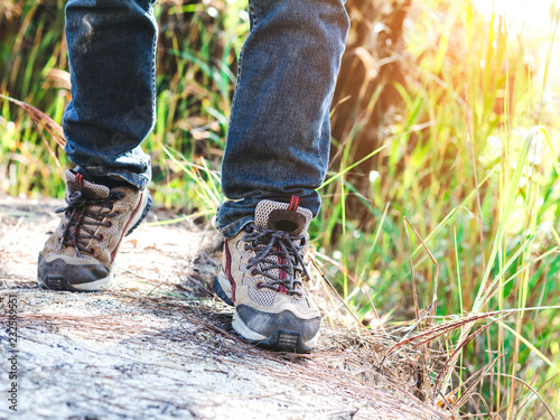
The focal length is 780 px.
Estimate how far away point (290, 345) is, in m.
0.941
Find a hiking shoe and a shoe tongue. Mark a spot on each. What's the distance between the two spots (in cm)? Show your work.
Hiking shoe: pixel (271, 279), depth ≈ 98.8 cm
Shoe tongue: pixel (282, 216), depth ≈ 100.6 cm
Difference across the image ≈ 8.1 cm
Depth difference = 100.6 - 98.8 = 1.8 cm
Straight-line distance = √(difference across the image² + depth difference²) = √(8.1² + 1.8²) = 8.3 cm
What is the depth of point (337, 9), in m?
1.006
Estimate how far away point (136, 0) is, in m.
1.086
